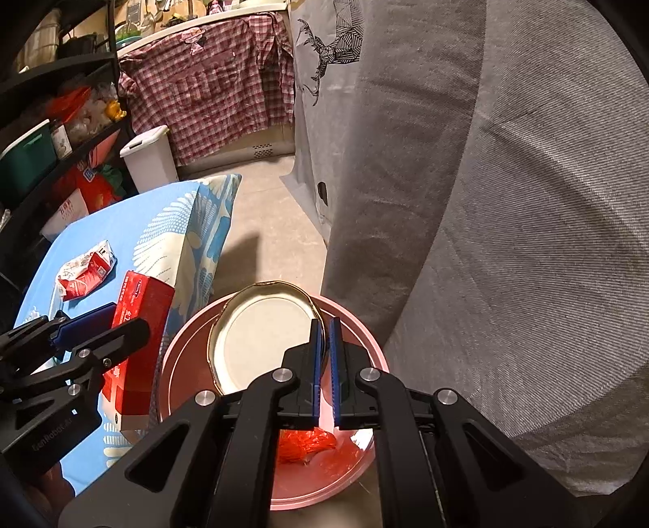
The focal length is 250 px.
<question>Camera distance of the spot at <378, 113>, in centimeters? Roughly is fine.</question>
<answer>19</answer>
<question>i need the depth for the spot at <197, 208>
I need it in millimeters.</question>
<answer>399</answer>
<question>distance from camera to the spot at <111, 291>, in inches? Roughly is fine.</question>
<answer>10</answer>
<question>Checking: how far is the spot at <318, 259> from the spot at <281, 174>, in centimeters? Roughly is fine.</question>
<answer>57</answer>
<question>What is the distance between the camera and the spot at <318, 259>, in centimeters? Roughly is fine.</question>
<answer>72</answer>
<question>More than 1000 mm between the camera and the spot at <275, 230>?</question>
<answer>No</answer>
